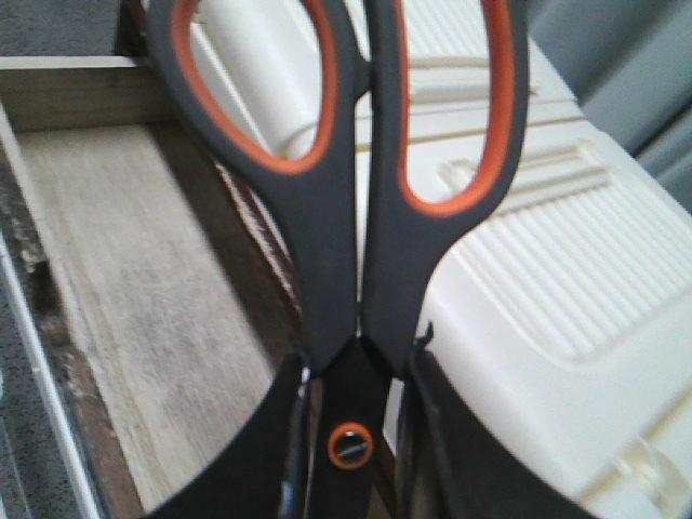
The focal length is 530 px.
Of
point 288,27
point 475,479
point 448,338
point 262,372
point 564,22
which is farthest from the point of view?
point 564,22

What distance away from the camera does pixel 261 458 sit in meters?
0.075

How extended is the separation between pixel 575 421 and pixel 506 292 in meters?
0.051

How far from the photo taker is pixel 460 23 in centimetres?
33.1

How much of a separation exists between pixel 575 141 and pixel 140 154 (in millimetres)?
262

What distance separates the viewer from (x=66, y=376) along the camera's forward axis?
191 mm

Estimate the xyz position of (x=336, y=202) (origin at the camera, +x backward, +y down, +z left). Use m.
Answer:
(-0.105, -0.009, 0.003)

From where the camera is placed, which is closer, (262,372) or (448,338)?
(448,338)

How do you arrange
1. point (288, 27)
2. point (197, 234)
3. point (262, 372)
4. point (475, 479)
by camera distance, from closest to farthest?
point (475, 479) → point (288, 27) → point (262, 372) → point (197, 234)

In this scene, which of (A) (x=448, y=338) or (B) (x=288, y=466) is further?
(A) (x=448, y=338)

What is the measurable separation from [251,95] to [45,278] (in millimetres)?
113

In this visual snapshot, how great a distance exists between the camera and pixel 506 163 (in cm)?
11.1

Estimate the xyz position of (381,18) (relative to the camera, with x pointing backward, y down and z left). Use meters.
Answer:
(-0.101, -0.043, -0.006)

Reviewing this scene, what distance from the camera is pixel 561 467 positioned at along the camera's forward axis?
6.44 inches

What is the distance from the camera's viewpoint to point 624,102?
0.558 m

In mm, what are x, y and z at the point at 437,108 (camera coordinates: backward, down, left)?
(-274, -72, -45)

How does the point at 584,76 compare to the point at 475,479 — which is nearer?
the point at 475,479

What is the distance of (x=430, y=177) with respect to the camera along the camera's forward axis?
0.235 metres

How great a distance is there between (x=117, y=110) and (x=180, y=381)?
6.76 inches

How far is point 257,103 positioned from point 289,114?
17 mm

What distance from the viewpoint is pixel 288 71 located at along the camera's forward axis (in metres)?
0.233

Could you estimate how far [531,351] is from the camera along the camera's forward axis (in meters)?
0.186

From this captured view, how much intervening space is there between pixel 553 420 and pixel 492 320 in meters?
0.037
